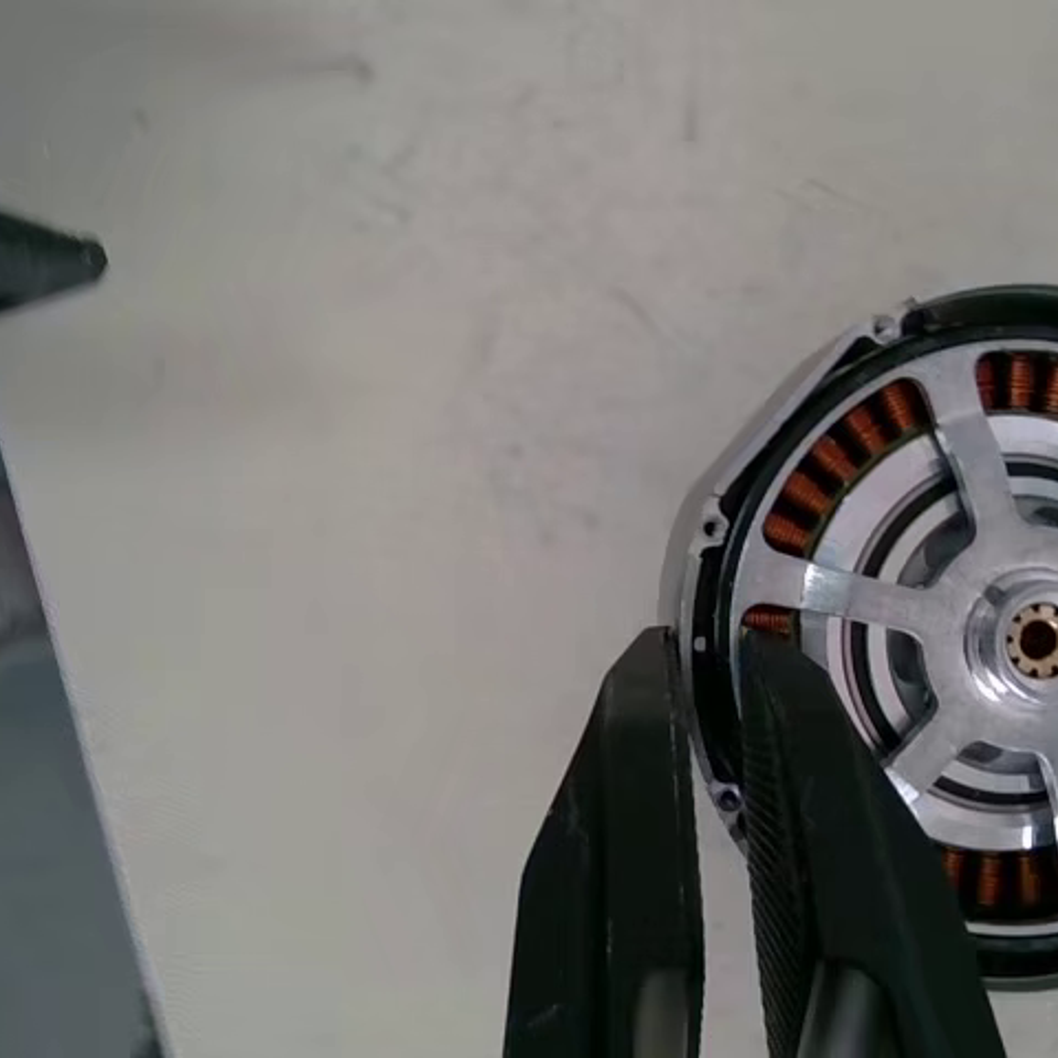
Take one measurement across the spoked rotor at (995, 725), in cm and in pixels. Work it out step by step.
Real size ≈ 7.7 cm
Endpoints: (995, 289), (995, 975)
Size in pixels = 975 − 289 = 686 px
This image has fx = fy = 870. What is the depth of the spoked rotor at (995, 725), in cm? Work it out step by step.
Distance = focal length × real size ÷ size in pixels = 870 × 7.7 ÷ 686 = 9.8 cm
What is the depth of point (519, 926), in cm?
6.5
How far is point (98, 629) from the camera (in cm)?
16.4
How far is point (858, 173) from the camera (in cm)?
20.6
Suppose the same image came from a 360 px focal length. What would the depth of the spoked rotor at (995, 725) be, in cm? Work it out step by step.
Distance = focal length × real size ÷ size in pixels = 360 × 7.7 ÷ 686 = 4.0 cm
